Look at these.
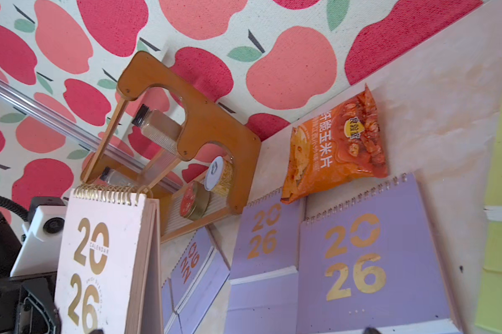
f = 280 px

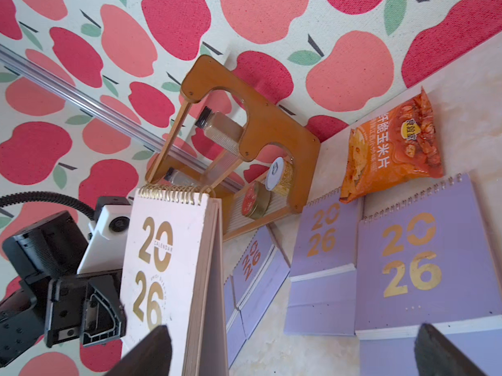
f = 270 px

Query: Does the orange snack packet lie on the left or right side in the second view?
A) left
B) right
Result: B
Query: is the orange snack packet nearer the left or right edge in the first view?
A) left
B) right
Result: B
